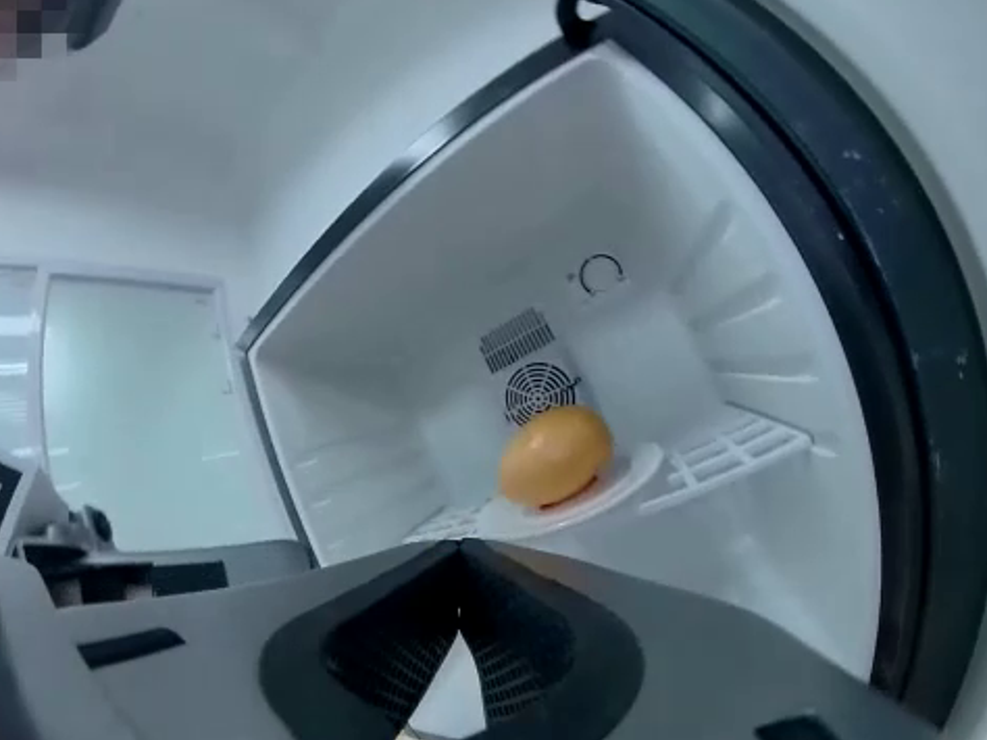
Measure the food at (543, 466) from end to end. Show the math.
Real size: about 8.9 cm
Edge pixels: (512, 499), (597, 413)
Size in the image = sqrt((597 - 512)^2 + (499 - 413)^2) = 121 px
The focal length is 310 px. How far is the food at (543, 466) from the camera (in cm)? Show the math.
Depth = focal length * real size / size in the image = 310 * 8.9 / 121 = 22.8 cm
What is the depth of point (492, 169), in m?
0.185
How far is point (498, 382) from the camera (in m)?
0.384
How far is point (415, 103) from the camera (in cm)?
107.6
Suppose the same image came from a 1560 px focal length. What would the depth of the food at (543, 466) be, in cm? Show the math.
Depth = focal length * real size / size in the image = 1560 * 8.9 / 121 = 114.7 cm
